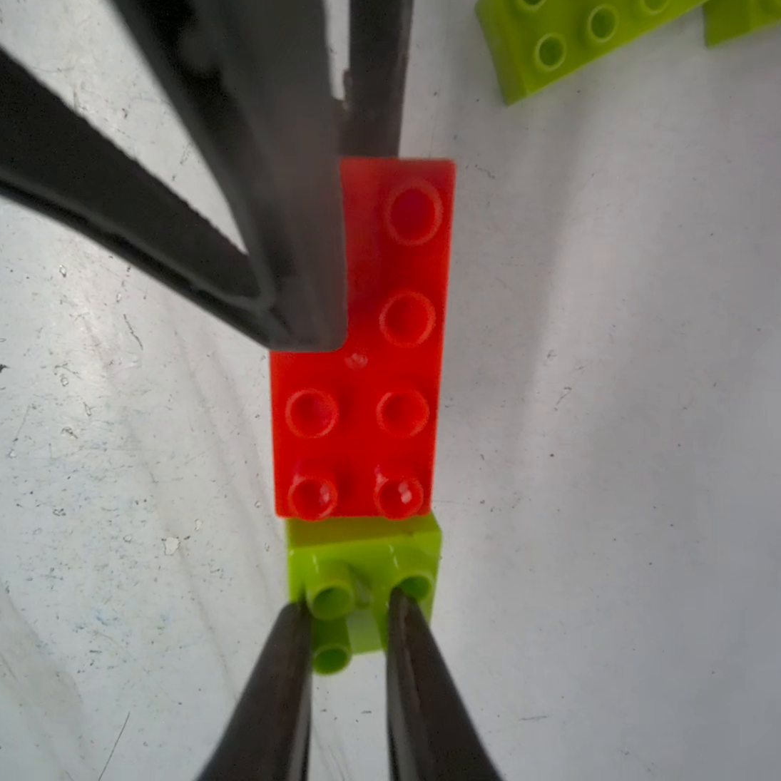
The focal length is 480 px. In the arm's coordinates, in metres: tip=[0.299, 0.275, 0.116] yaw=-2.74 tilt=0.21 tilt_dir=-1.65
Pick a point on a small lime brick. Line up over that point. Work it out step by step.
Small lime brick: pixel (358, 556)
Going straight down, the gripper lands at: (350, 626)
Gap right in the image ≈ 0.001 m
Gap up in the image ≈ 0.014 m
Image right, in the arm's axes = (cos(yaw), sin(yaw)) = (cos(-2.74), sin(-2.74)) = (-0.920, -0.391)
Image up, in the arm's axes = (-sin(yaw), cos(yaw)) = (0.391, -0.920)
Move = gap right × image right + gap up × image up = 0.001 × (-0.920, -0.391) + 0.014 × (0.391, -0.920) = (0.005, -0.013) m
Target = tip + move = (0.299, 0.275) + (0.005, -0.013) = (0.304, 0.262) m
Length of the move = √(0.005² + (-0.013)²) = 0.014 m
Already lined up (within 0.02 m)? 0.014 < 0.02, so yes
